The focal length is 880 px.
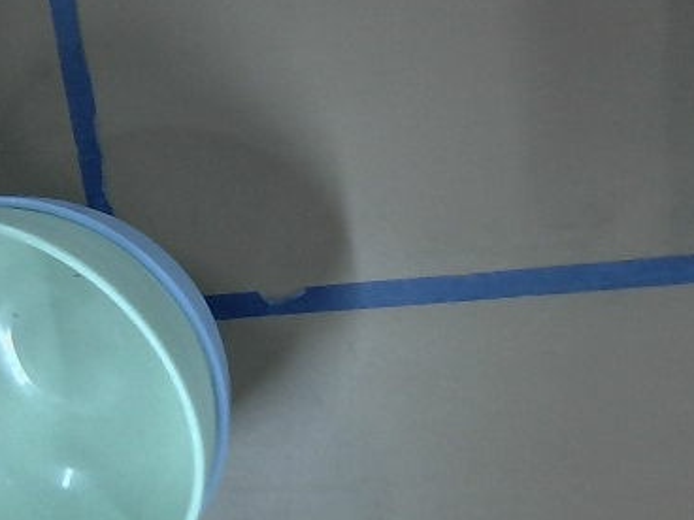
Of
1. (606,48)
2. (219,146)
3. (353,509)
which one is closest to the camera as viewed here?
(606,48)

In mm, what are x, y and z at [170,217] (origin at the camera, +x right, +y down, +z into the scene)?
(-62, -15, 305)

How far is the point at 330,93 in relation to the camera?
0.288 metres

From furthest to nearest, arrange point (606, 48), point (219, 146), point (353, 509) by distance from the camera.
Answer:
1. point (353, 509)
2. point (219, 146)
3. point (606, 48)

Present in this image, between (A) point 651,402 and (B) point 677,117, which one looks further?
(A) point 651,402

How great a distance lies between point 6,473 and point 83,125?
0.407 feet

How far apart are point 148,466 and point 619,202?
17.9cm

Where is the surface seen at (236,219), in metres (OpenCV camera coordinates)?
(-0.038, -0.014, 0.303)

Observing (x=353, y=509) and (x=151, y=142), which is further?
(x=353, y=509)

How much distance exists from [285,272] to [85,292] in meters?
0.069

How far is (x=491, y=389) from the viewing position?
31.0 centimetres

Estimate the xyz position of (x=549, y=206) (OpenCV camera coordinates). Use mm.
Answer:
(66, -18, 290)

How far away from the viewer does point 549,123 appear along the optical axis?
0.929 ft

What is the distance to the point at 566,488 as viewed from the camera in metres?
0.317

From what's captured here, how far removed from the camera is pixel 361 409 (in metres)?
0.317

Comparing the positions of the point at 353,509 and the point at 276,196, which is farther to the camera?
the point at 353,509

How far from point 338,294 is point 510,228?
62 mm

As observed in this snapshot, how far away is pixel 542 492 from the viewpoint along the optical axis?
0.318 metres

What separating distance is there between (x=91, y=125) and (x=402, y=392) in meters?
0.144

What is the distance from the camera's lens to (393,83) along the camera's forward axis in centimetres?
28.5

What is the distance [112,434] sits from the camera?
30.4cm

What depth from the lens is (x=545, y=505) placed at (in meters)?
0.320

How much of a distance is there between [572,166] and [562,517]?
0.128 m
